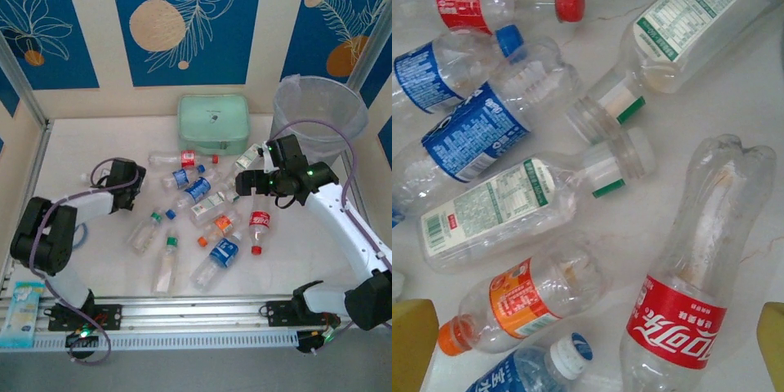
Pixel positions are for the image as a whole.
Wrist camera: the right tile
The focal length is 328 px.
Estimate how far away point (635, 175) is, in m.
0.26
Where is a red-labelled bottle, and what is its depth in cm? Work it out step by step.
Position in the image: (695, 275)
Edges: (657, 258), (733, 286)
Span in the image = √((733 - 657)² + (286 - 258)²) = 81 px
True span ≈ 5.6 cm
Depth = focal length · true span / span in the image = 328 · 5.6 / 81 = 22.7 cm
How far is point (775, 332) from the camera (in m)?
0.09
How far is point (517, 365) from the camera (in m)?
0.25
